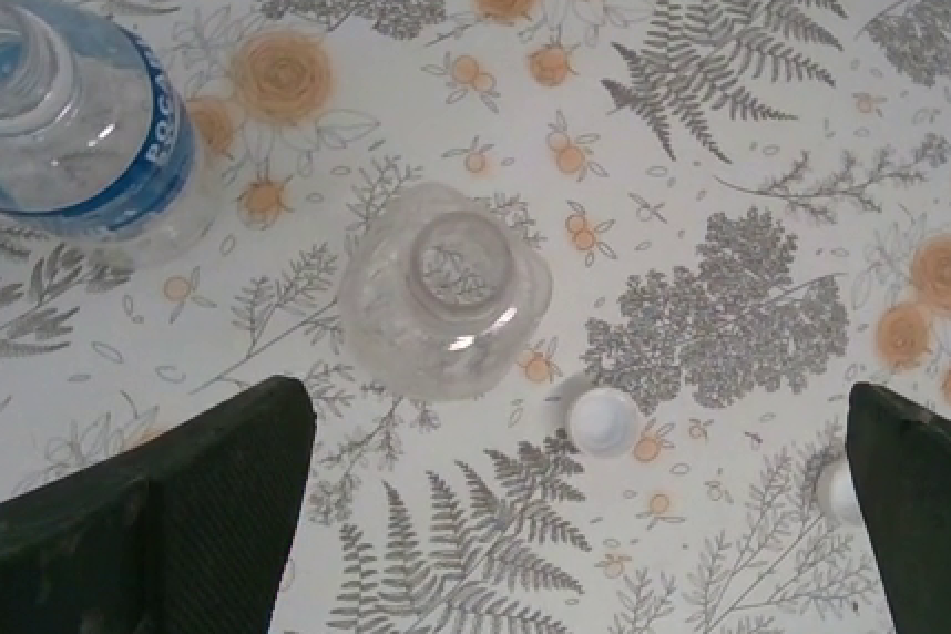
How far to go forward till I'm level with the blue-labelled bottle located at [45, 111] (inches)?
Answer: Still 3.4 inches.
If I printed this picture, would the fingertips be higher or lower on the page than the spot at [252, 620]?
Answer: In the picture, the fingertips appear higher than the spot at [252, 620].
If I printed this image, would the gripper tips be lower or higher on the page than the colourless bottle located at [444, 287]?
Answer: The gripper tips are lower in the image.
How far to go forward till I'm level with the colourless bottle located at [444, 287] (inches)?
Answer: Still 6.2 inches.
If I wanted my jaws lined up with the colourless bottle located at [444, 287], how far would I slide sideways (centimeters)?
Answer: Roughly 5.6 centimeters to the left.
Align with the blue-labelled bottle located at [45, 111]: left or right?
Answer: For the blue-labelled bottle located at [45, 111], it's left.
